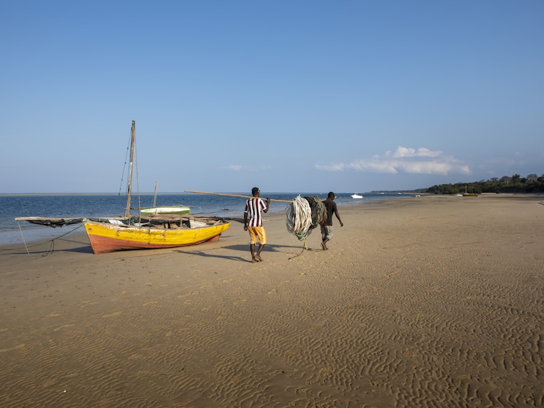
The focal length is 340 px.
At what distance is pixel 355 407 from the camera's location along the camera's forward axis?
303 cm

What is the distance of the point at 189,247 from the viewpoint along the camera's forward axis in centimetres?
1281

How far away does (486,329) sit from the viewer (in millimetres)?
4466

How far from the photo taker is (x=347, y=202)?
198 feet

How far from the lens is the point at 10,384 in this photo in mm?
3553

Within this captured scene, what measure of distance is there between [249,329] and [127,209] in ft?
41.5

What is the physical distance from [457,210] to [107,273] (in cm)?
2627

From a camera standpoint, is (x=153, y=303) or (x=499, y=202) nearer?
(x=153, y=303)

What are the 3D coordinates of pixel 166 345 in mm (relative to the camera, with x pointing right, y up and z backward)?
(-1343, -1814, -4337)

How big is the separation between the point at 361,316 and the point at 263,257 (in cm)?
507

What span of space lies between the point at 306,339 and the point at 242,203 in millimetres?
61871

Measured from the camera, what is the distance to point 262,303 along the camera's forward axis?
5.83 meters

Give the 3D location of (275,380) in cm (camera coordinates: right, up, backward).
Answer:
(4, -182, -350)

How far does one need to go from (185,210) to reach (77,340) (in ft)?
79.4

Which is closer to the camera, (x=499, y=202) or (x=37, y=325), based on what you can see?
(x=37, y=325)

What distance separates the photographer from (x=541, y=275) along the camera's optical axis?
6.77m

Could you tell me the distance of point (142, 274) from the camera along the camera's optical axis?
326 inches

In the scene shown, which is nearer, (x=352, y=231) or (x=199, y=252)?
(x=199, y=252)

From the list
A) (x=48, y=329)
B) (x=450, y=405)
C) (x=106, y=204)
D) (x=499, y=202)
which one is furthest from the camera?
(x=106, y=204)

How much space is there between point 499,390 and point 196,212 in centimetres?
4059

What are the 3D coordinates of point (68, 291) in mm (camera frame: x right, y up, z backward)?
(-4124, -1780, -6897)

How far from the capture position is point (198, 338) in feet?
14.8

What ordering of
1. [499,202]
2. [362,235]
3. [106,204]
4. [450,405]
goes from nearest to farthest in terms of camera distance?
[450,405]
[362,235]
[499,202]
[106,204]
